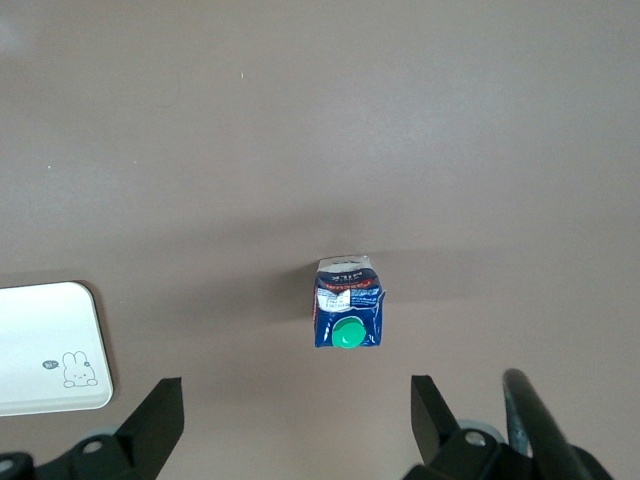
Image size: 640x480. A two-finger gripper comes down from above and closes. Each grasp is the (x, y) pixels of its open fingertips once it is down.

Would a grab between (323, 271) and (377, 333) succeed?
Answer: No

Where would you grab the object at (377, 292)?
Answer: [[308, 315], [392, 312]]

